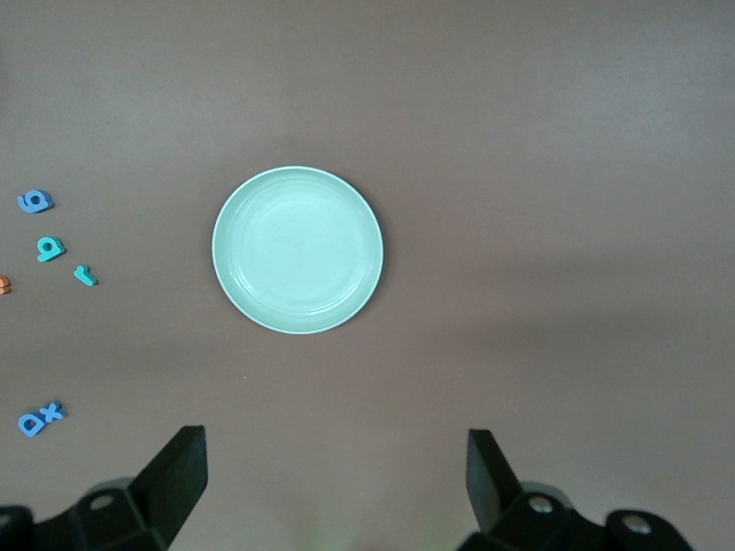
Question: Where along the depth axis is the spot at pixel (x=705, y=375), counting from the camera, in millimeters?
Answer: 572 millimeters or so.

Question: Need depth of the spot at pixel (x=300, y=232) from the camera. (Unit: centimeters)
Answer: I'd say 53.0 centimeters.

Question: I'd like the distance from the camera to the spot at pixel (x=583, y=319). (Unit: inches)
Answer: I'd estimate 21.9 inches.

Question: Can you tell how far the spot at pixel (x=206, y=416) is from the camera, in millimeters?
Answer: The camera is 595 millimeters from the spot at pixel (x=206, y=416).

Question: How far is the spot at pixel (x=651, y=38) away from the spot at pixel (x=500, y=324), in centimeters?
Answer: Somewhere around 36.2 centimeters.

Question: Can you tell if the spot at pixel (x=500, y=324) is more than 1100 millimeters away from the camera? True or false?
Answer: False

